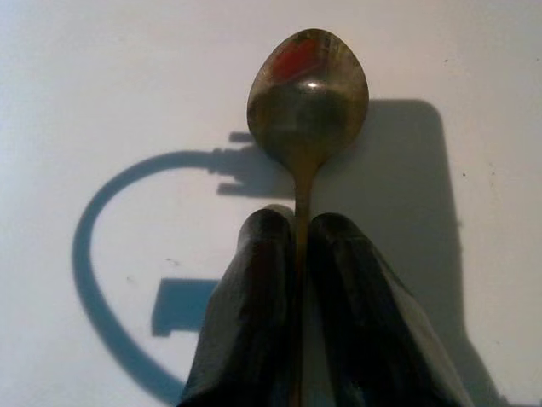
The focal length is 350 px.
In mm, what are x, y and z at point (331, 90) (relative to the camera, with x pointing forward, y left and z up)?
(110, -20, 36)

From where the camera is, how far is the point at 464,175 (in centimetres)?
11.0

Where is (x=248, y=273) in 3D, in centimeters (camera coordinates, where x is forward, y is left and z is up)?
(7.3, 0.5, -1.5)

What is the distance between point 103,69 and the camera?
14.2 cm

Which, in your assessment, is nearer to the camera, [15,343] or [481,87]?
[15,343]

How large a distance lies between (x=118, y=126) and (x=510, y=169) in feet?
0.447

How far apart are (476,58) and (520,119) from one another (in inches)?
1.20

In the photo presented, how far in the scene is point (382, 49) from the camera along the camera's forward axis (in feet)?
0.439

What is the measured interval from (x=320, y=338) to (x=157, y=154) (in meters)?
0.081

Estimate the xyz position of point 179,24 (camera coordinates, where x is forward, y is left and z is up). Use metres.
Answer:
(0.151, 0.041, 0.079)

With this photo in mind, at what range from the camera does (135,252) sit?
10.6 cm

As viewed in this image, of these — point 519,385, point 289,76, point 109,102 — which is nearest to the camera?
point 519,385

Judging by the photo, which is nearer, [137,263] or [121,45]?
[137,263]

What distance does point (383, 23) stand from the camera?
0.463 ft

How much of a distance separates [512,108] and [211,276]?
4.62 inches

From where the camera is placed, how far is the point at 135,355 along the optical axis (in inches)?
3.68

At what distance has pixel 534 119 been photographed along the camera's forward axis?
11.7 cm

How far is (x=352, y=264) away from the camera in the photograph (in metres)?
0.073

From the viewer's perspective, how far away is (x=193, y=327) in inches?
3.76

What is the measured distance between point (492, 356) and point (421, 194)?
1.86 inches

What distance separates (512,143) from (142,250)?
0.125m

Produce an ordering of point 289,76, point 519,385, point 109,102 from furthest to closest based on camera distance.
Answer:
1. point 109,102
2. point 289,76
3. point 519,385

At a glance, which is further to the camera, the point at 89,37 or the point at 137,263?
the point at 89,37
